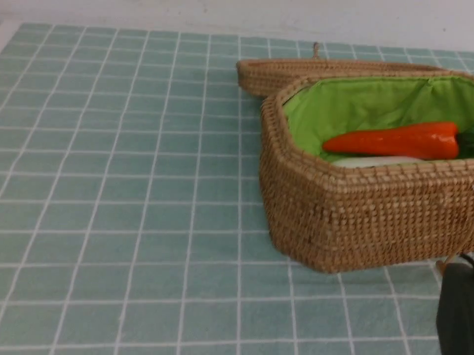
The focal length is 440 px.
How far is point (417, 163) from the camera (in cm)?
36.2
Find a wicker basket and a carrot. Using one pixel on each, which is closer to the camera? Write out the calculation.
Wicker basket: pixel (363, 217), depth ~ 37.5 cm
Carrot: pixel (422, 141), depth ~ 44.7 cm
Compare the depths: 37.5 < 44.7
Closer to the camera: wicker basket
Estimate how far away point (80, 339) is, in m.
0.358
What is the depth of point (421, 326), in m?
0.405
